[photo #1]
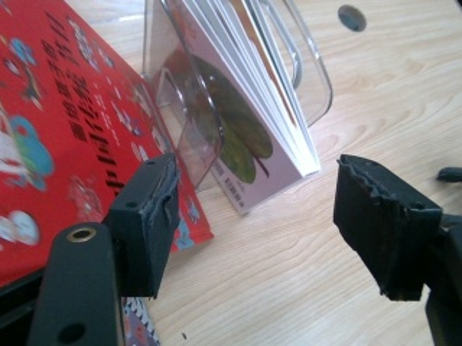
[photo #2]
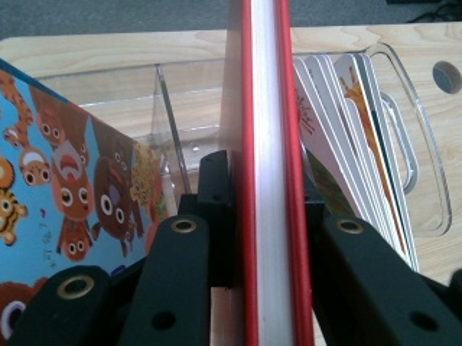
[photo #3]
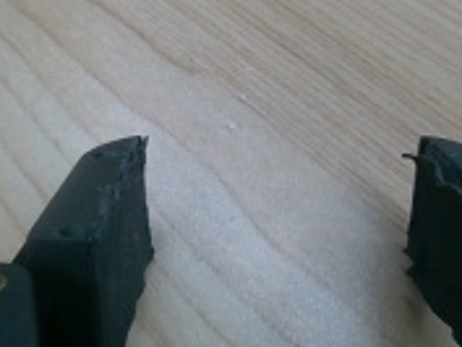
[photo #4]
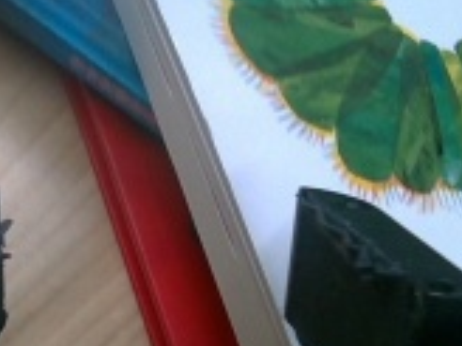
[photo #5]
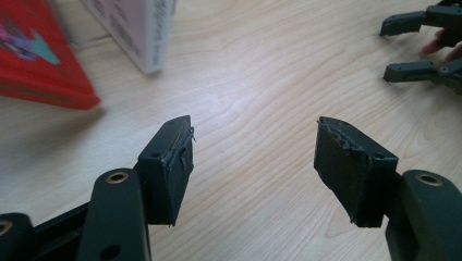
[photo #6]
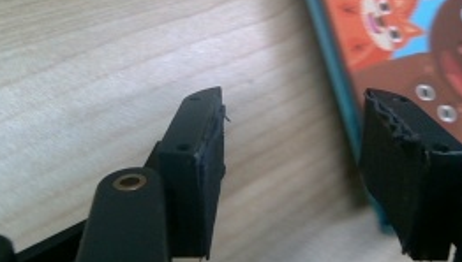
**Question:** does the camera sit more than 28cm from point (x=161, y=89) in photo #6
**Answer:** No

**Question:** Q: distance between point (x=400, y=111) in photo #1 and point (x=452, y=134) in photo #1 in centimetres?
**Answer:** Around 9.0cm

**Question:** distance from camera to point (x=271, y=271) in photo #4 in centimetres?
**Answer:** Around 10.5cm

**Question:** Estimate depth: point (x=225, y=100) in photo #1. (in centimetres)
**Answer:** Around 23.1cm

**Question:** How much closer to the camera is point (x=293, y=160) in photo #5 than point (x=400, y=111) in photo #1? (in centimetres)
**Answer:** 23.9cm

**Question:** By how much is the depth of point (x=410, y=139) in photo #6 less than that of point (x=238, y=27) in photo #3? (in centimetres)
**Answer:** 6.1cm

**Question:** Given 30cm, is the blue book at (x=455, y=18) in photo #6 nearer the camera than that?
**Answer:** Yes

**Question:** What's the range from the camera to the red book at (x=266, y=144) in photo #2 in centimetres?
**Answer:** Around 7.9cm

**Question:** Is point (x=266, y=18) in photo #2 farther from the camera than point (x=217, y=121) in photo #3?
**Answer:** No

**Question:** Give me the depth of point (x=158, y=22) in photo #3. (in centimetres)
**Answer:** Around 13.8cm

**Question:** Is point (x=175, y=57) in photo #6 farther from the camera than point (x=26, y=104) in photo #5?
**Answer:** No

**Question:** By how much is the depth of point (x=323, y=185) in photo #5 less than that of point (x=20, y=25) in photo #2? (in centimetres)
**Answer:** 76.5cm

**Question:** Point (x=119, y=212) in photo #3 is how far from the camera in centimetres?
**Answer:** Around 7.7cm

